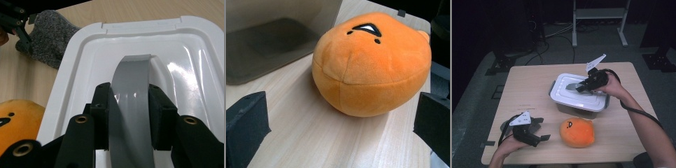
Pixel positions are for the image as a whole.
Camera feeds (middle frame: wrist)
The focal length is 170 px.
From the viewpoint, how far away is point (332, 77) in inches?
6.19

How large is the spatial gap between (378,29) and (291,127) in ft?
0.445

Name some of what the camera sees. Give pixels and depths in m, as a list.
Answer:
- plush (371, 64): 0.149 m

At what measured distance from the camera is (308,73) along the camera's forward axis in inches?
10.15

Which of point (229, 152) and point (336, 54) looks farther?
point (336, 54)

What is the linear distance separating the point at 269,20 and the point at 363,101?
0.135 meters

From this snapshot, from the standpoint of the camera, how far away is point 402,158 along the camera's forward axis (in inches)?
7.59

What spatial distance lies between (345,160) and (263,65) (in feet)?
0.510

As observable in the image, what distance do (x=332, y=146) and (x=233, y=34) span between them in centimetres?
15.4

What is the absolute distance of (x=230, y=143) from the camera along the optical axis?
0.059 meters

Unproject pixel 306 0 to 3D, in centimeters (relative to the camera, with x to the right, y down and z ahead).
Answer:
(-3.9, -10.2, 21.2)

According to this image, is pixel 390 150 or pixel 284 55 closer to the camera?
pixel 390 150

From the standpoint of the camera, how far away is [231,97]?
20.0 cm

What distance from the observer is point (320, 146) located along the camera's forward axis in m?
0.182

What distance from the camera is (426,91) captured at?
0.929 ft

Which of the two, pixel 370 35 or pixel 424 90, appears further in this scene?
pixel 424 90

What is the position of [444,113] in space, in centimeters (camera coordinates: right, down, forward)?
(4.8, 1.3, 8.1)

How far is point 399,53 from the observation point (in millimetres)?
156
